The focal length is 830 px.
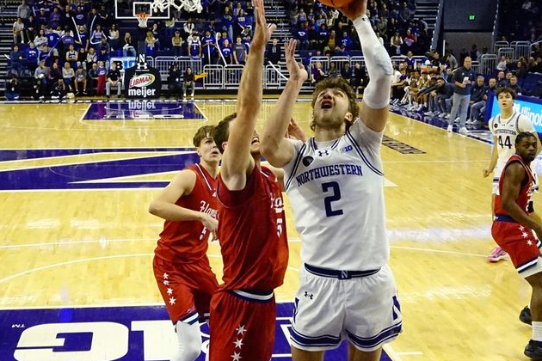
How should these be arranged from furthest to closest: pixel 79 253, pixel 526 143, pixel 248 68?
1. pixel 79 253
2. pixel 526 143
3. pixel 248 68

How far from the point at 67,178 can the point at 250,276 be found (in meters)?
9.77

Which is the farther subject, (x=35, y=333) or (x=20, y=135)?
(x=20, y=135)

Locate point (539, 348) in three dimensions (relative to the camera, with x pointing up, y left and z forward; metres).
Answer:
(-1.21, -1.93, 6.01)

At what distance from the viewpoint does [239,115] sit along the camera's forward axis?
11.4 feet

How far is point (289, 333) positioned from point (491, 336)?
2863 mm

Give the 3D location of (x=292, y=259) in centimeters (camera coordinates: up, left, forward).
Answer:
(-81, -22, 863)

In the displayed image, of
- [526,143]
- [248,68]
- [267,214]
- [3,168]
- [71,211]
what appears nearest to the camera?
[248,68]

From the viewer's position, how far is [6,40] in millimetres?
30328

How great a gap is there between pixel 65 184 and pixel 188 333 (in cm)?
848

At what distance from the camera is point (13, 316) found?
6860 millimetres

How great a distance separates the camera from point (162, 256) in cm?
508

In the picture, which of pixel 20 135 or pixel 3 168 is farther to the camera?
pixel 20 135

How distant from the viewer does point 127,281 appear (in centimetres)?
784

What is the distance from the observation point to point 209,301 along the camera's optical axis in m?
5.08

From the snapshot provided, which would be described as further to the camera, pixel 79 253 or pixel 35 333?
pixel 79 253

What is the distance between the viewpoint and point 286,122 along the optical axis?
3792mm

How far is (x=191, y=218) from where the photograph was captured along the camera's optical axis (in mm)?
4671

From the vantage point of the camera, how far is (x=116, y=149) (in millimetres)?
16070

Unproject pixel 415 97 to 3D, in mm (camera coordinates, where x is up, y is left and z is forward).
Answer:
(2406, -4200, 23971)

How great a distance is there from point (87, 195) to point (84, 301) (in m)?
4.89

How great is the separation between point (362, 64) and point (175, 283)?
24.1 m

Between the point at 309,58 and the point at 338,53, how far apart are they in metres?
1.15
